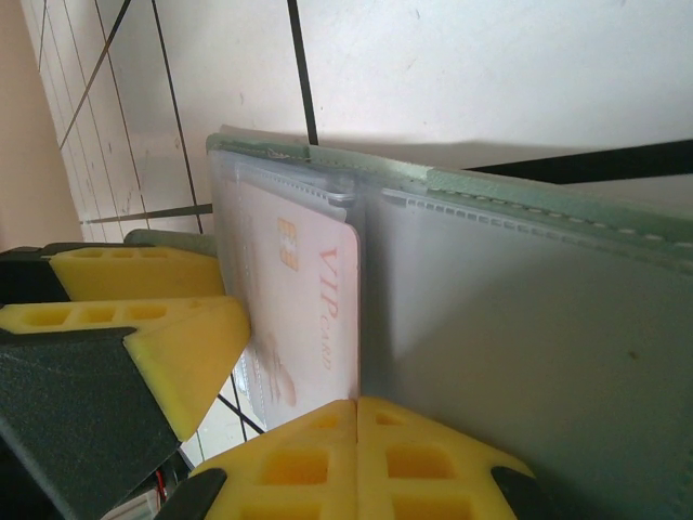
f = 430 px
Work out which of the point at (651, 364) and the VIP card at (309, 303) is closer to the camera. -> the point at (651, 364)
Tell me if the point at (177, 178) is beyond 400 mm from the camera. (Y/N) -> N
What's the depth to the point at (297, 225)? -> 10.0 cm
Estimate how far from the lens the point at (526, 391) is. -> 6.8 cm
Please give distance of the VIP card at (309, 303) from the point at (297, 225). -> 1.9 cm
